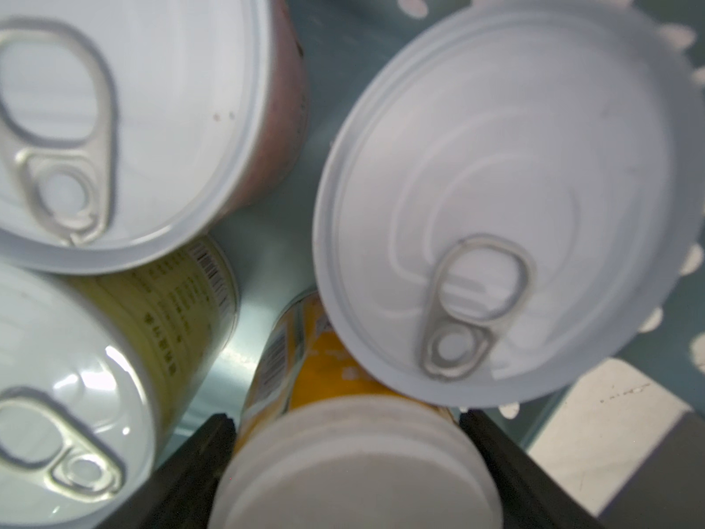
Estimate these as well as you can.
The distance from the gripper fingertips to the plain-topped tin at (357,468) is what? The distance separating the plain-topped tin at (357,468) from the fingertips is 43 millimeters.
